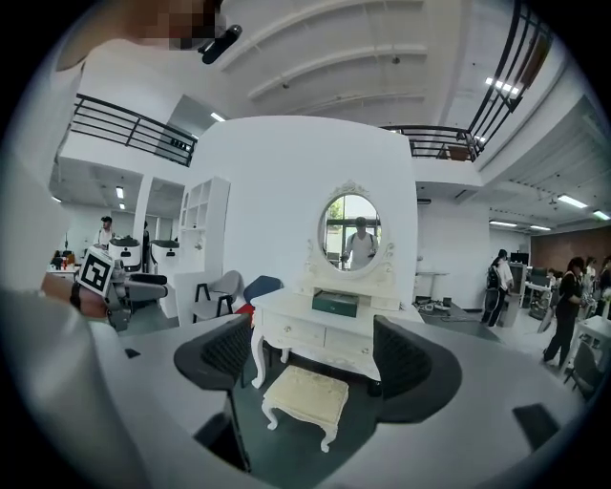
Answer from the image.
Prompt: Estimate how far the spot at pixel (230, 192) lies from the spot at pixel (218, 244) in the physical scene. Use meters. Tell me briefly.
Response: Looks like 0.68 m.

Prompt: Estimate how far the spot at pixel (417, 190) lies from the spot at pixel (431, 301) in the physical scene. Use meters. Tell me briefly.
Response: Looks like 2.41 m.

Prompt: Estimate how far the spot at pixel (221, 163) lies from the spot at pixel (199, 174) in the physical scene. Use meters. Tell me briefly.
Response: Looks like 0.82 m.

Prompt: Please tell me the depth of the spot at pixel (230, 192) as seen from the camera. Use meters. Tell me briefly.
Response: Looks like 1.63 m.

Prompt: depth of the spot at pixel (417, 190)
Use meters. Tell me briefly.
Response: I'd say 2.34 m.

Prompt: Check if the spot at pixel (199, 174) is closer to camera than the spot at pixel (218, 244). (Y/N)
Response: N

